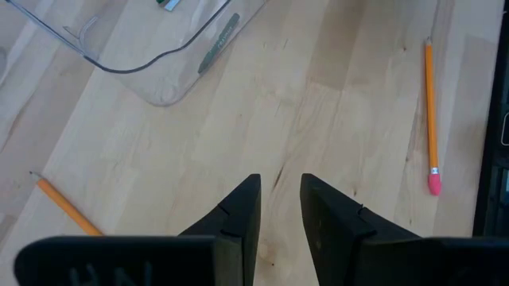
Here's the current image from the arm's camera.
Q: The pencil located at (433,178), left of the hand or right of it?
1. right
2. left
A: 1. right
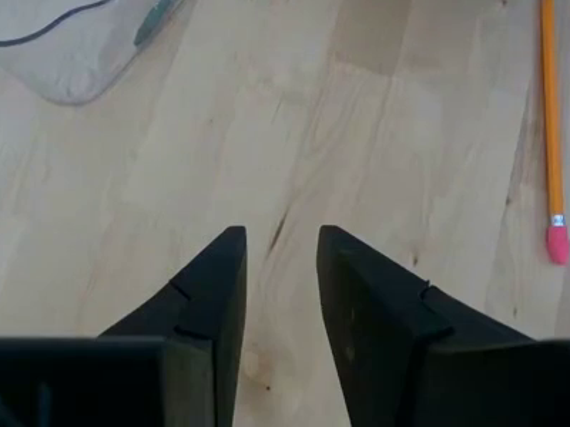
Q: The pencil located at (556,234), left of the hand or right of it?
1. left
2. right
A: 2. right
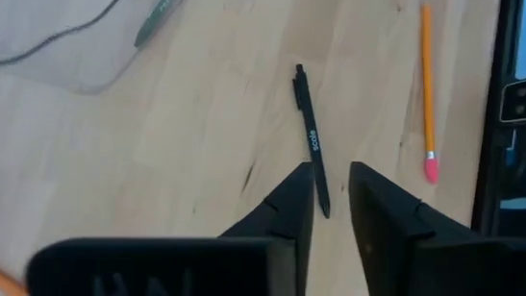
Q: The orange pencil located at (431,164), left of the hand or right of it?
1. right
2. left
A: 1. right
